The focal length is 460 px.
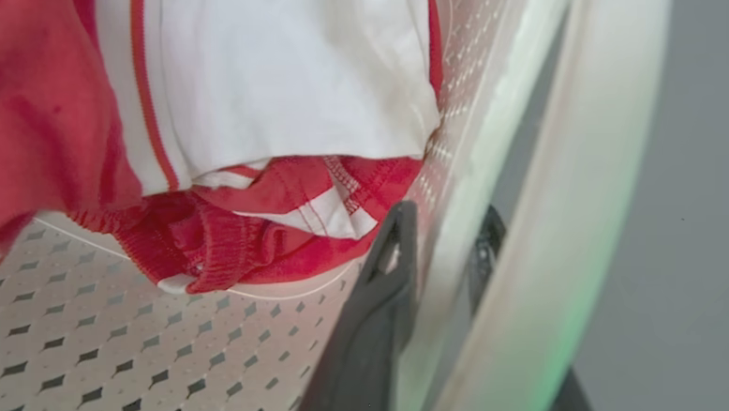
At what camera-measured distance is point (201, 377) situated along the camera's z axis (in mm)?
206

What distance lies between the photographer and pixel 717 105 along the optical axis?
0.373 m

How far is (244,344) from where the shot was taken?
219 mm

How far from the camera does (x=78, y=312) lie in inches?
8.62

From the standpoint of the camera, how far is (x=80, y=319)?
8.55 inches

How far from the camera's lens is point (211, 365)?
0.690 ft

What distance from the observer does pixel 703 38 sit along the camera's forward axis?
37.4 cm

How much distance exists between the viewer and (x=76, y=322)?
0.216 m

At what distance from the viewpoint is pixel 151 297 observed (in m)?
0.231
